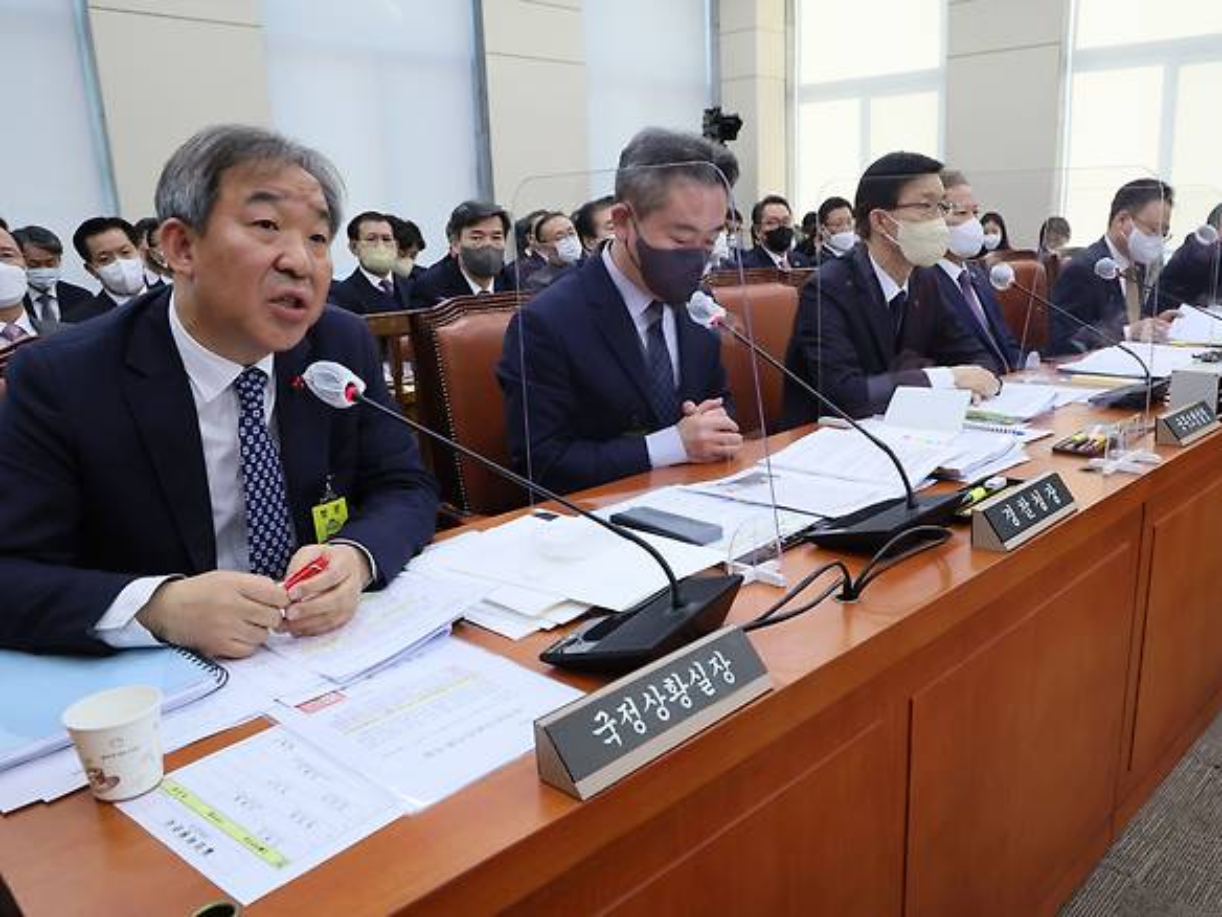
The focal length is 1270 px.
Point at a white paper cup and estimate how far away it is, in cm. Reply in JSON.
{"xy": [118, 740], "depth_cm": 95.6}
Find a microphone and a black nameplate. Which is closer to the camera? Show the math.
Microphone: at (612, 629), depth ≈ 115.9 cm
Black nameplate: at (647, 712), depth ≈ 101.5 cm
Depths: 101.5 < 115.9
Closer: black nameplate
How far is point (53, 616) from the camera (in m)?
1.19
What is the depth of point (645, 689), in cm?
102.4
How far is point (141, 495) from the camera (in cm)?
138.8
